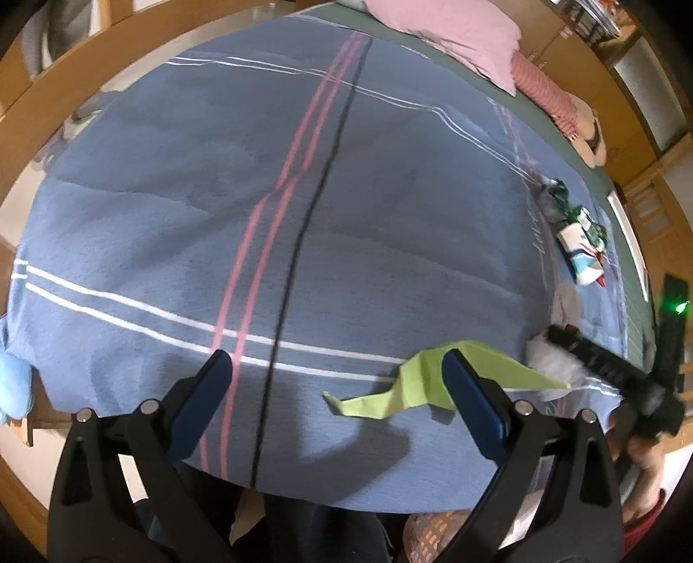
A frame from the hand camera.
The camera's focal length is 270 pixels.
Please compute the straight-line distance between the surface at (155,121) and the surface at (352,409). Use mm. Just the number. 294
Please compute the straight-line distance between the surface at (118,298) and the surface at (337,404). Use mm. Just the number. 151
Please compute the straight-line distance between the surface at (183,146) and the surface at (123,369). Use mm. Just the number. 174
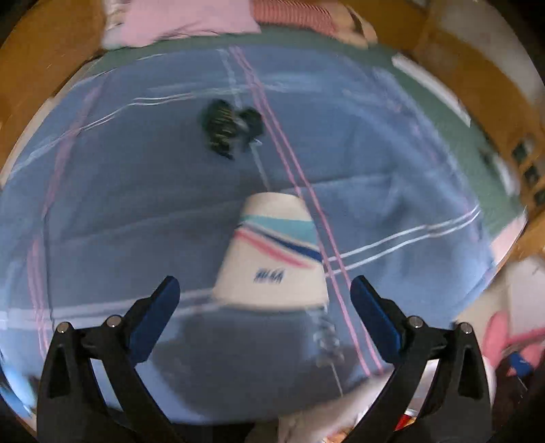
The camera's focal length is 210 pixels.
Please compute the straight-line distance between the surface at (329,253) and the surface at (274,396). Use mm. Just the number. 145
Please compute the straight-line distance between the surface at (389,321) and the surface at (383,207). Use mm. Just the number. 196
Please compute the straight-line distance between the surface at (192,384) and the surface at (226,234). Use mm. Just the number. 144
